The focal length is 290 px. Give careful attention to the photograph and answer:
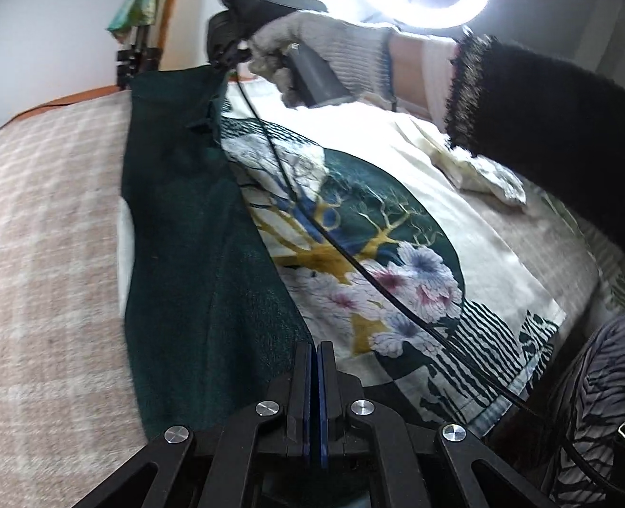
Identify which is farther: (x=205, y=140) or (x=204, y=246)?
(x=205, y=140)

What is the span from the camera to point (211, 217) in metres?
0.174

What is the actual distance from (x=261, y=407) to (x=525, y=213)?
20.93 inches

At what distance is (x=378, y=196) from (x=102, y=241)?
22.6 cm

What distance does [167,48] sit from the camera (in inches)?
13.09

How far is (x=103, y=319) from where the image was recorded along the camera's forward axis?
4.73 inches

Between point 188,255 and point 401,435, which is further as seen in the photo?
point 188,255

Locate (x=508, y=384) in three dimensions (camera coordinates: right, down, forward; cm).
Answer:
(14.2, 9.2, 16.0)

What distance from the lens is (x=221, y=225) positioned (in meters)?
0.171

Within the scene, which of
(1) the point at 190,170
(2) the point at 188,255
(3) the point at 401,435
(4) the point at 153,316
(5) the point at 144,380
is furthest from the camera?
(1) the point at 190,170

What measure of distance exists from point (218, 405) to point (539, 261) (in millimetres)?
412

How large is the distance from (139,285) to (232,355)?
6.6 centimetres

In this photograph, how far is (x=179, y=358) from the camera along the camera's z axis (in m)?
0.117

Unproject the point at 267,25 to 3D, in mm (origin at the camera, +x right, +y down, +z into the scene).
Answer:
(-30, -151, 147)

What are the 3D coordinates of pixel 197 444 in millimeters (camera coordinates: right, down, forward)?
(-30, 49, 60)

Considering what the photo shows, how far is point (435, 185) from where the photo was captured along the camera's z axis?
1.080ft

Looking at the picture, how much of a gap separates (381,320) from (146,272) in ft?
0.450

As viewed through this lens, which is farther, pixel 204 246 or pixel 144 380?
pixel 204 246

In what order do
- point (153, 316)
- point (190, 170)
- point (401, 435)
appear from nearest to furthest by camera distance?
point (401, 435), point (153, 316), point (190, 170)

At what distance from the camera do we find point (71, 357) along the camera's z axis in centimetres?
10.0

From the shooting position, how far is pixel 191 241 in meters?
0.160

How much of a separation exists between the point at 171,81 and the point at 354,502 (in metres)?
0.412

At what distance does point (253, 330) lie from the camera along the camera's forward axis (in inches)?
5.10
